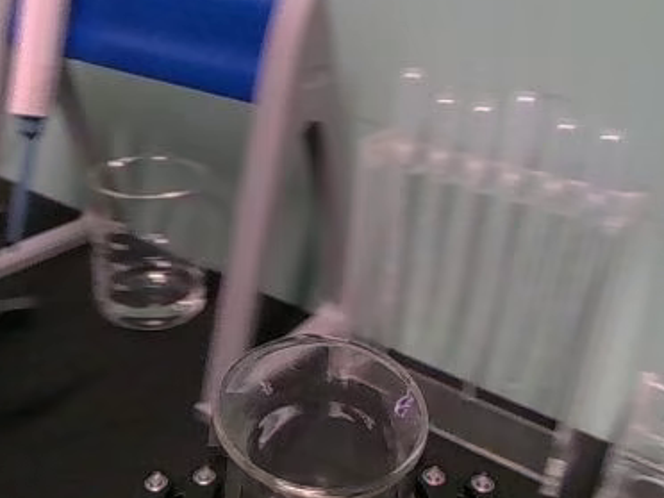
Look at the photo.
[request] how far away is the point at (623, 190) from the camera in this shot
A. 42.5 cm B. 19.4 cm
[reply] A. 42.5 cm
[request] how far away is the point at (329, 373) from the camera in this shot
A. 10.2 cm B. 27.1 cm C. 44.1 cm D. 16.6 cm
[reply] D. 16.6 cm
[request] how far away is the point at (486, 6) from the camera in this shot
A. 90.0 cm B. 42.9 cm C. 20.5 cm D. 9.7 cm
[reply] B. 42.9 cm
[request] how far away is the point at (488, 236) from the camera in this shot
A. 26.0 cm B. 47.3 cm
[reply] B. 47.3 cm
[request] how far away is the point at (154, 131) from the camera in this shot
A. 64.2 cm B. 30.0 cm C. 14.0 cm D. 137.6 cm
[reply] A. 64.2 cm
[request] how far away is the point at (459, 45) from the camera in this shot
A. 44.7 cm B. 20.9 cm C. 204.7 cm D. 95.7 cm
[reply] A. 44.7 cm
